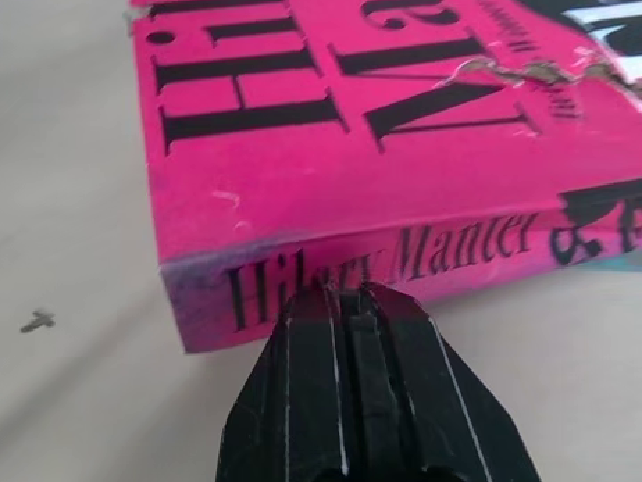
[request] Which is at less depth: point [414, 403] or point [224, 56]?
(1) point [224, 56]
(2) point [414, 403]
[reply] (2) point [414, 403]
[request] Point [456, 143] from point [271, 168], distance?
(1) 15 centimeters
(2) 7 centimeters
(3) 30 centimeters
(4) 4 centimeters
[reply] (4) 4 centimeters
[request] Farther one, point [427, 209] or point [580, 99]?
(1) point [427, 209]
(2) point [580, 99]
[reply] (2) point [580, 99]
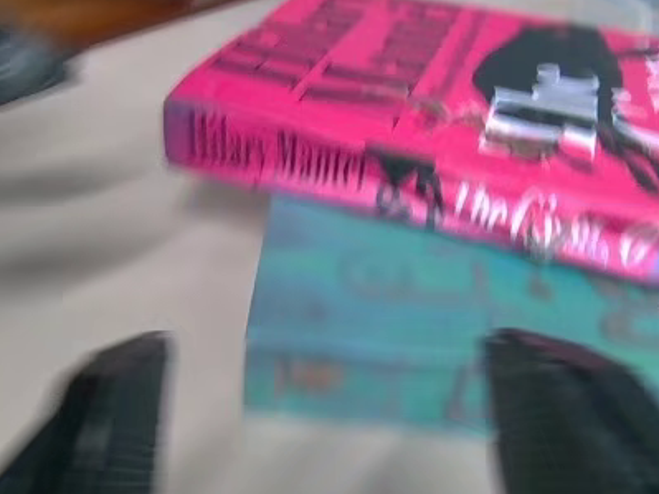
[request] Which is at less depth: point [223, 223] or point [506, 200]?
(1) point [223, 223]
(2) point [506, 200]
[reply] (2) point [506, 200]
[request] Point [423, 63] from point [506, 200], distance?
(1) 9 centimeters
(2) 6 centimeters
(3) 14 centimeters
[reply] (1) 9 centimeters
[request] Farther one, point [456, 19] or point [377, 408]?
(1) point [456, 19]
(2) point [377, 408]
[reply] (1) point [456, 19]
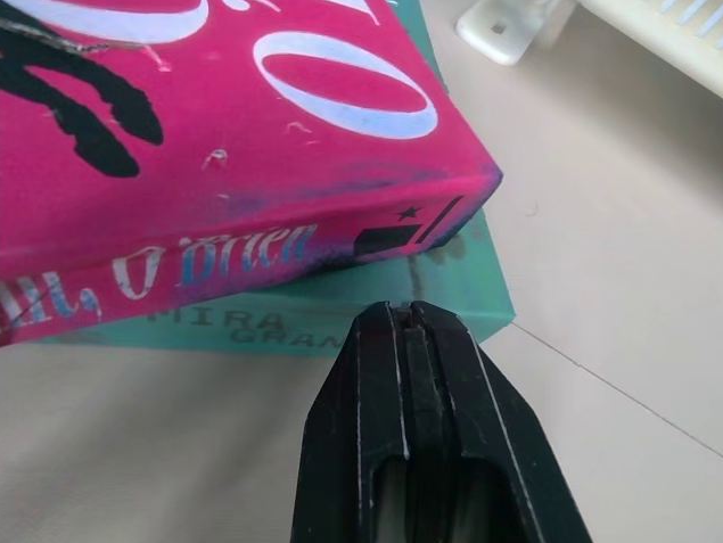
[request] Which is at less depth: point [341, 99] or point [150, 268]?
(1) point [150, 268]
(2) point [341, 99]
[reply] (1) point [150, 268]
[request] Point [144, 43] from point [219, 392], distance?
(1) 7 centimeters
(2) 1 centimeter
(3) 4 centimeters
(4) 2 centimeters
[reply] (1) 7 centimeters
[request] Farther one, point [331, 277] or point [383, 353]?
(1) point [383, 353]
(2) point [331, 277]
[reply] (2) point [331, 277]
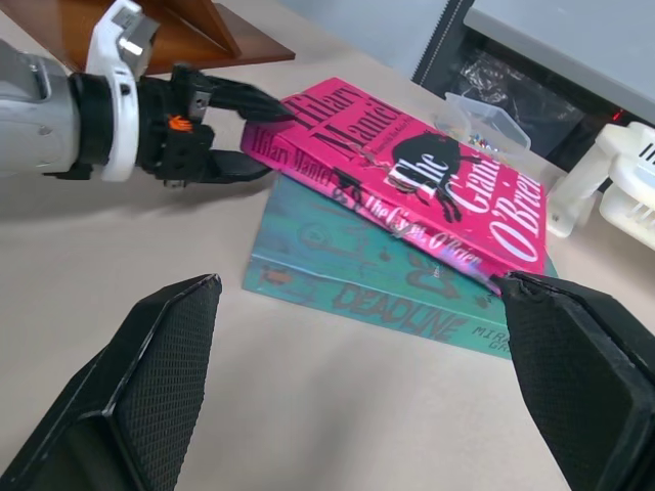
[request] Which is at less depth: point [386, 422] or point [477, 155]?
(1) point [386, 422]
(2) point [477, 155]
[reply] (1) point [386, 422]
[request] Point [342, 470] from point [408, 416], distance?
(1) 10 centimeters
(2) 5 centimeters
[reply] (2) 5 centimeters
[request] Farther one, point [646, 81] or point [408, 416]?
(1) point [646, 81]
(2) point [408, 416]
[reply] (1) point [646, 81]
